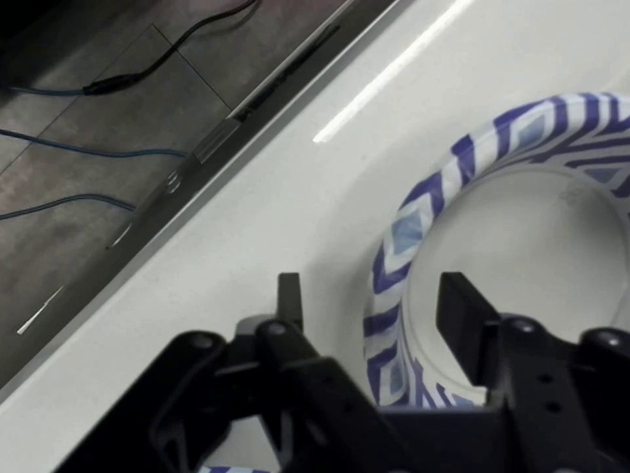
Q1. please estimate depth for the spot at pixel (309, 223)
Use a full sentence.
A1. The estimated depth of the spot at pixel (309, 223) from the camera is 194 mm.

Q2. From the camera's point of view, which is nearer: the bowl seen at (513, 242) or the spot at pixel (256, 79)? Use a full sentence.
A2. Of the two, the bowl seen at (513, 242) and the spot at pixel (256, 79), the one nearest the camera is the bowl seen at (513, 242).

Q3. From where this photo was taken, how far away is the spot at pixel (482, 437)? Use a full sentence.
A3. The spot at pixel (482, 437) lies at roughly 91 mm from the camera.

Q4. Is the spot at pixel (390, 265) or is the spot at pixel (77, 249) the farther one from the camera? Use a full sentence.
A4. Of the spot at pixel (390, 265) and the spot at pixel (77, 249), the one with the larger depth is the spot at pixel (77, 249).

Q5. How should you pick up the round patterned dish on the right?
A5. Grip it gently by the rim and keep it level.

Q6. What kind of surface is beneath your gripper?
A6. A glossy white tabletop

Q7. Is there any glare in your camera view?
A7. Yes, a bright streak of light reflects off the glossy white surface.

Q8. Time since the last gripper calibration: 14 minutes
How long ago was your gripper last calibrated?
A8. 14 minutes ago

